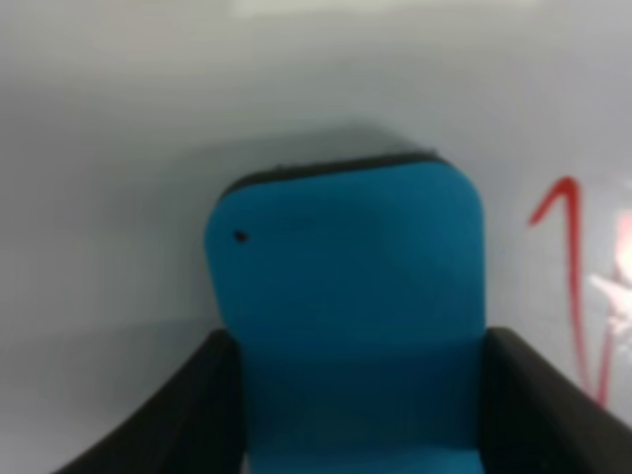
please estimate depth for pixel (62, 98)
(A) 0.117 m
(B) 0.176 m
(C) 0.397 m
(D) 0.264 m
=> (A) 0.117 m
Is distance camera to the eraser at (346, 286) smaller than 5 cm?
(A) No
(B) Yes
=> (A) No
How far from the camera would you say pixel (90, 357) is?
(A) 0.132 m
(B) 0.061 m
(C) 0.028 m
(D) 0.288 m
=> (A) 0.132 m
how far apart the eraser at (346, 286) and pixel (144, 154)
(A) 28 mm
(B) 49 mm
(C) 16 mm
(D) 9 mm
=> (B) 49 mm
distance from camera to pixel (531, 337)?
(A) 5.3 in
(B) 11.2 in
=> (A) 5.3 in
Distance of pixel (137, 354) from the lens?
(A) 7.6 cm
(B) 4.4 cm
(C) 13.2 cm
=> (C) 13.2 cm
